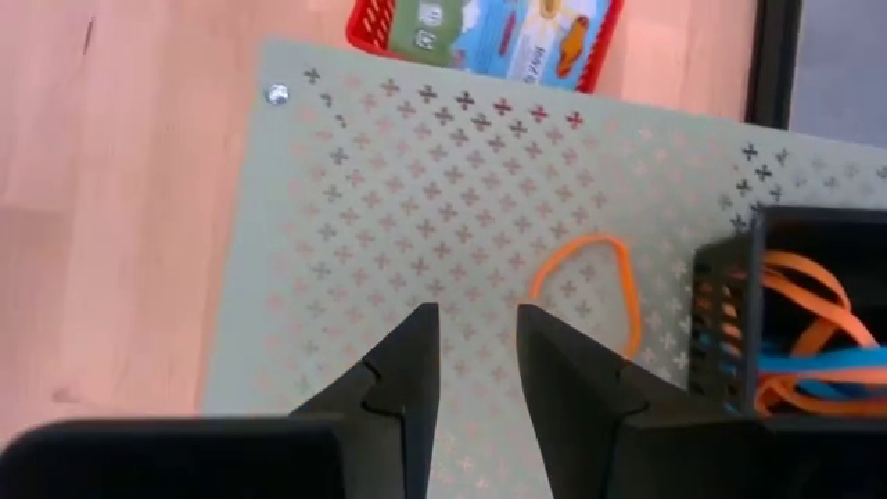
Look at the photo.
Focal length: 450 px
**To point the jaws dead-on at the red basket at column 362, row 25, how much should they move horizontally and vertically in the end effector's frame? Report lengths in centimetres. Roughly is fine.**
left 6, then up 9

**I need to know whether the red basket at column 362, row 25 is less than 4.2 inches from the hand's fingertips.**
no

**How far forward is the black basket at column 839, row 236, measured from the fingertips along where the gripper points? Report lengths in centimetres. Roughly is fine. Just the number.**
5

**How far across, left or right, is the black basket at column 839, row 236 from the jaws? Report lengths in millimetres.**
right 129

